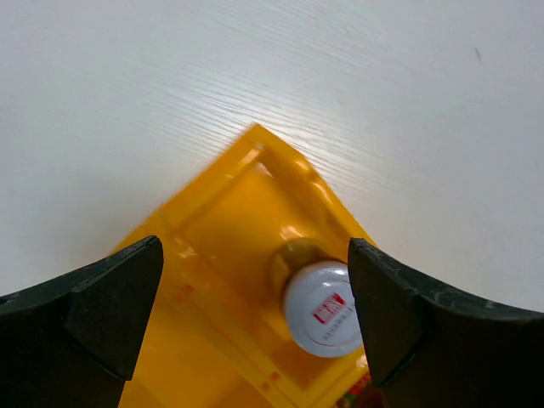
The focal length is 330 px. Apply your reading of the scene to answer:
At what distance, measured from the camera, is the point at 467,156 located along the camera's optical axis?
31.7 centimetres

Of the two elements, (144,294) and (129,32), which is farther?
(129,32)

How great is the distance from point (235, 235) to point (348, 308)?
123mm

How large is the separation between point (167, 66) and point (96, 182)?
0.115m

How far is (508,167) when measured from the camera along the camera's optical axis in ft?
1.058

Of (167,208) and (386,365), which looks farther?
(167,208)

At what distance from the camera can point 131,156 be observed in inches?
11.16

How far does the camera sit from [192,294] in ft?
0.728

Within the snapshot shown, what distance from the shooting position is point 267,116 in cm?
29.3

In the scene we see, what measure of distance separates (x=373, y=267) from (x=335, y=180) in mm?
199

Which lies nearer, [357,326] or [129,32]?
[357,326]

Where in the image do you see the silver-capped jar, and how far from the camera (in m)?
(325,308), 0.212 m

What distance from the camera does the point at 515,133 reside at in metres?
0.320

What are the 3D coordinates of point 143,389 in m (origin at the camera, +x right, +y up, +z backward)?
(-0.109, -0.162, -0.294)

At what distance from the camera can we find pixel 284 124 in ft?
0.970

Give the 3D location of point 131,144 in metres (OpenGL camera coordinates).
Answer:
(-0.114, 0.054, -0.283)

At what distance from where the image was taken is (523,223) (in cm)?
32.9

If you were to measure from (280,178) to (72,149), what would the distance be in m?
0.177
